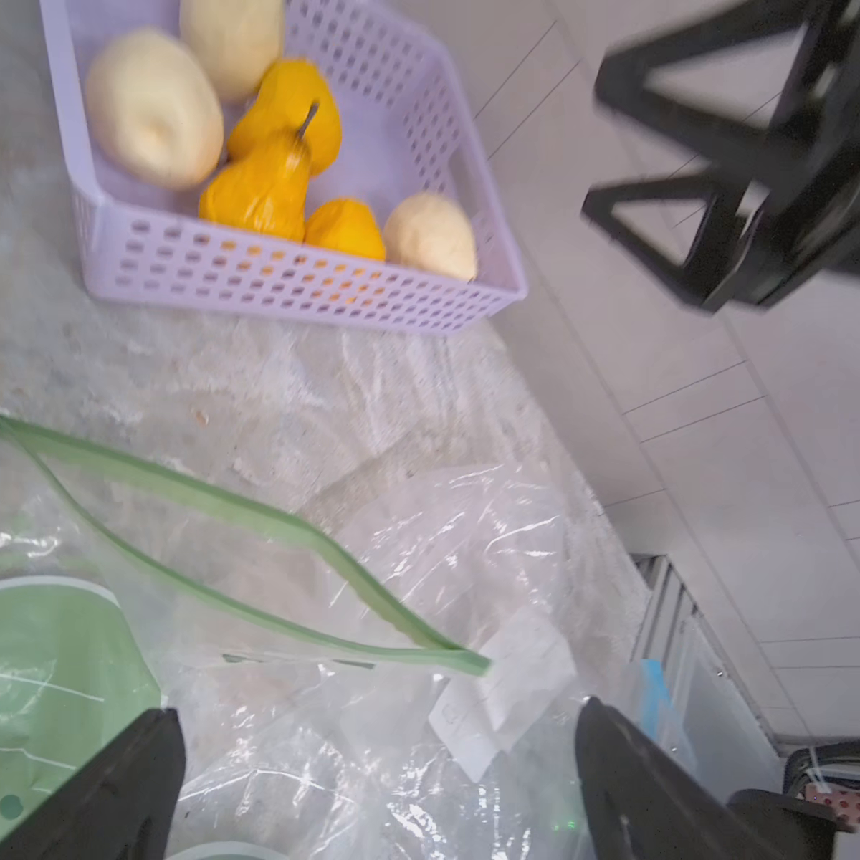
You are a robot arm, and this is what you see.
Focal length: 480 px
Question: Do you know how far the fingertips are from the green zip strip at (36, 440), in cm? Just the number.
Answer: 22.4

